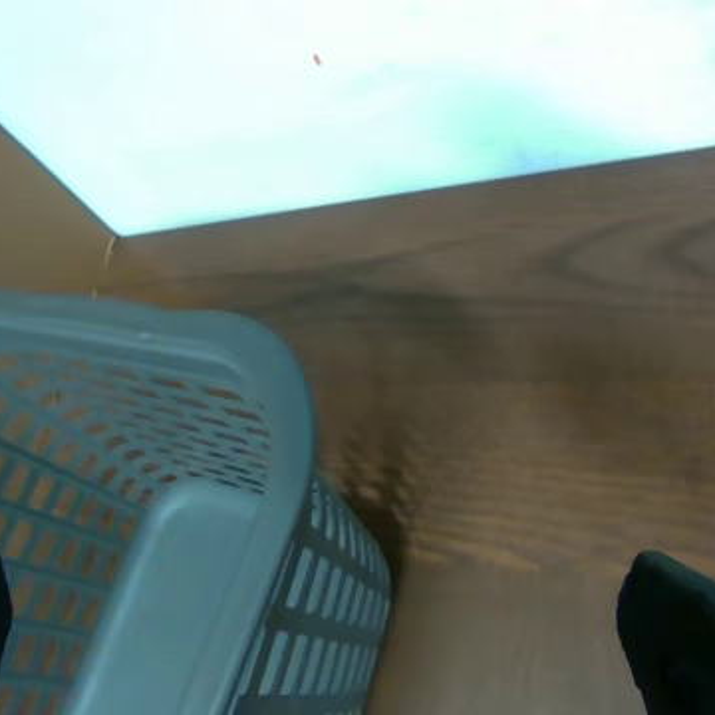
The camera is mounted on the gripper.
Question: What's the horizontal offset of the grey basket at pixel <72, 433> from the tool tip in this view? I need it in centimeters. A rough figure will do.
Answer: Left: 17 cm

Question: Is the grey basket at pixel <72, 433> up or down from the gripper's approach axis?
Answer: Down

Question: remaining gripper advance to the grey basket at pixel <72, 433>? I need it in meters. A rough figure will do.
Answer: 0.33 m

